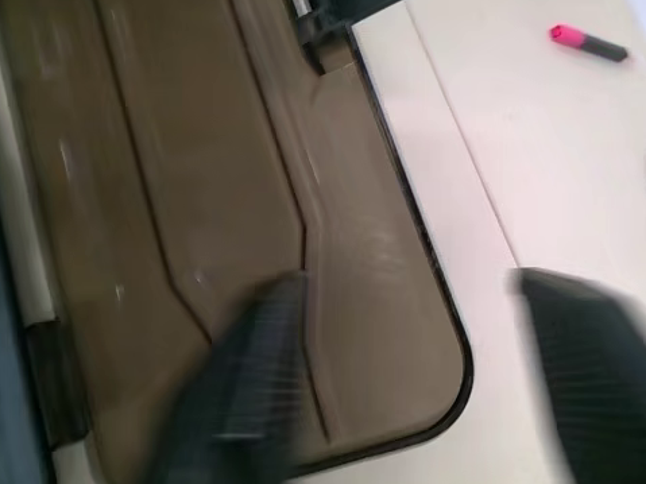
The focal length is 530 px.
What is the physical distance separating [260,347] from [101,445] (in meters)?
0.07

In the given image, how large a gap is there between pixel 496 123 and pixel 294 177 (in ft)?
0.66

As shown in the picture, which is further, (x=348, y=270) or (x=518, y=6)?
(x=518, y=6)

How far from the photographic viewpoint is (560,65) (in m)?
0.40

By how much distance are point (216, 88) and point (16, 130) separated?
0.06 meters

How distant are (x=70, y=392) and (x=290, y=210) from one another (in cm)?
6.8

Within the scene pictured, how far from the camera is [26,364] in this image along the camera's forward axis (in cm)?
12.0

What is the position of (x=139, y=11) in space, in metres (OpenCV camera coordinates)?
(-0.052, -0.066, 0.153)

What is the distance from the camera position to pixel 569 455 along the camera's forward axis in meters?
0.08

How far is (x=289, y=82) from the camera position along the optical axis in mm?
141

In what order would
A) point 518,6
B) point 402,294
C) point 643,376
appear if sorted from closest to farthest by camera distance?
point 643,376 → point 402,294 → point 518,6

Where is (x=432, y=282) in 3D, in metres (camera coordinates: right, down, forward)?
(0.025, 0.009, 0.121)

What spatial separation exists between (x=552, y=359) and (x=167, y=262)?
0.302 ft

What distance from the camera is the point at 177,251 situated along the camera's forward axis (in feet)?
0.45

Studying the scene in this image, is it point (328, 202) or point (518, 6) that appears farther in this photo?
point (518, 6)

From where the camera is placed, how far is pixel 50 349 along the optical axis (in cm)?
12.7

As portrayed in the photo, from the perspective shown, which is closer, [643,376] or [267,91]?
[643,376]

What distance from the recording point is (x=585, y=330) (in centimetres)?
7.7

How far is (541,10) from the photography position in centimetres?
41.9

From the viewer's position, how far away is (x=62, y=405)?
0.406ft

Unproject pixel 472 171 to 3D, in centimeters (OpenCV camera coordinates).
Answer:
(7.5, -3.5, 26.4)

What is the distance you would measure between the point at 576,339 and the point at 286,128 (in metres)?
0.09

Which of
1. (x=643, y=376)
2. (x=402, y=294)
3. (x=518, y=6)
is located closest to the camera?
(x=643, y=376)
